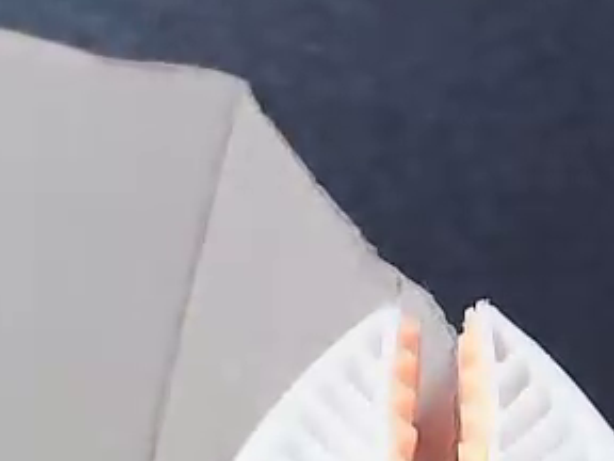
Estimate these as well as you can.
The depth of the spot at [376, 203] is 0.318m.
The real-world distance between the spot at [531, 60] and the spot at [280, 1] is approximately 0.081m.
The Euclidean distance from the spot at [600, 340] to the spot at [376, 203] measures 0.072m.
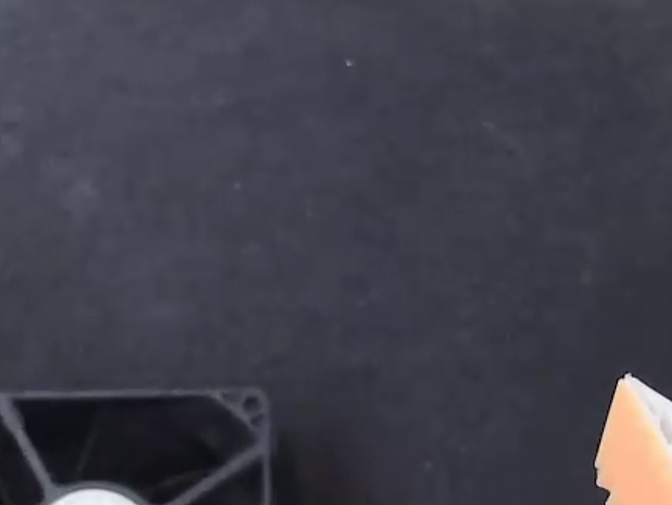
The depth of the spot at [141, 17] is 0.338m.
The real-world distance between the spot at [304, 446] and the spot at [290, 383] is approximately 0.021m.
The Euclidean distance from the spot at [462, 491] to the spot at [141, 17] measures 0.228m.
